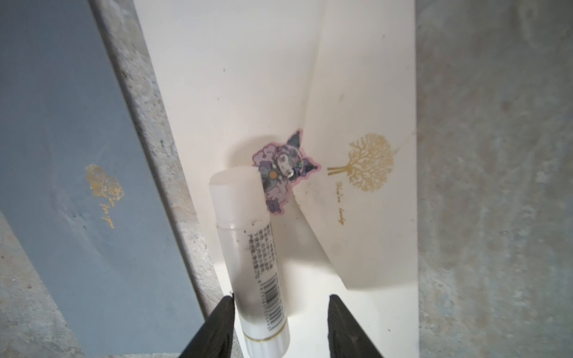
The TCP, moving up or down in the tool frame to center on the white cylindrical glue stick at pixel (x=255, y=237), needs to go 1.3 inches up.
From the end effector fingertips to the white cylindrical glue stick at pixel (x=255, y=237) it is 1.4 inches.
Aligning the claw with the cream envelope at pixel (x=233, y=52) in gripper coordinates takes 0.7 inches left and 3.9 inches up.
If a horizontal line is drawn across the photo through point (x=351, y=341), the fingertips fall above it.
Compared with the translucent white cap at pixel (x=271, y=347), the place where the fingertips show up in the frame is higher.
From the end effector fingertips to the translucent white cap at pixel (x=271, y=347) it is 0.7 inches.
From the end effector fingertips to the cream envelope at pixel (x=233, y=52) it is 4.3 inches.
